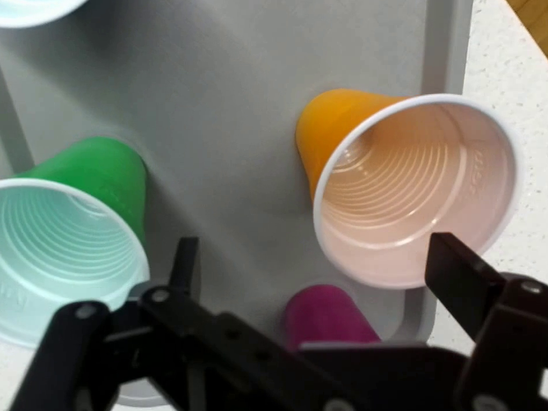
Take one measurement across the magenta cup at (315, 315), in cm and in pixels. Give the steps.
True size ≈ 6.5 cm
Opposite edges: (281, 318), (361, 312)
Apparent size = sqrt((361 - 281)^2 + (318 - 312)^2) = 80 px
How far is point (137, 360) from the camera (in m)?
0.117
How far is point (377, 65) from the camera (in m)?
0.269
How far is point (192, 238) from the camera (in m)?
0.151
